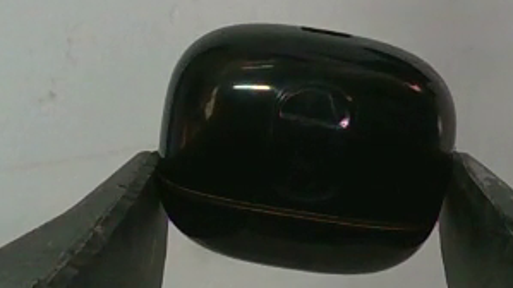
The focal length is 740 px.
Q: What's the grasp width for the black earbud?
[A] 51 mm
[B] 25 mm
A: [A]
Q: Estimate the distance from the camera to the black earbud.
[A] 60 mm
[B] 126 mm
[C] 29 mm
[D] 262 mm
A: [B]
